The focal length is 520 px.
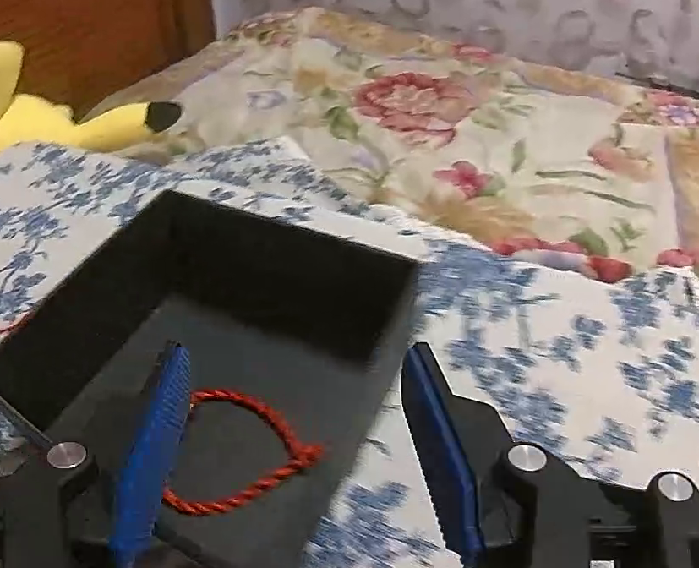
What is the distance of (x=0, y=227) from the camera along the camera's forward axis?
305 mm

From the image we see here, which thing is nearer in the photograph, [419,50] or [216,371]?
[216,371]

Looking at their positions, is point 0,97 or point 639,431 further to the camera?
point 0,97

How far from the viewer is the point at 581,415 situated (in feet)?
0.692

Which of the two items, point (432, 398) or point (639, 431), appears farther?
point (639, 431)

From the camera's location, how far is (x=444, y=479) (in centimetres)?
9.0

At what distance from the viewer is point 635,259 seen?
27.08 inches

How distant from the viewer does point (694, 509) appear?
0.067 metres

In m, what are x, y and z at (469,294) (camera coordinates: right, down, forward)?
(0.062, 0.006, 0.263)

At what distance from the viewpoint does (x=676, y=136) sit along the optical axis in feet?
3.093

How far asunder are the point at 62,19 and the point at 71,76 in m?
0.133

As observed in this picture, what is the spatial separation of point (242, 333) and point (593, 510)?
0.648 ft

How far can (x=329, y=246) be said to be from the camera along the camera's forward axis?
20.8 centimetres

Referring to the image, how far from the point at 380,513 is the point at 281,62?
1.113 meters

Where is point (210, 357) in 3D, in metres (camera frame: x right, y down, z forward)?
(-0.064, 0.035, 0.235)

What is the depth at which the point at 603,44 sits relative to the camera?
165.4cm

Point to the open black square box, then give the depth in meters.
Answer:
[265, 258], 0.227 meters

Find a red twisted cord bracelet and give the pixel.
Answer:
[257,461]

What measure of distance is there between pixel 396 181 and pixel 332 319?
0.602m
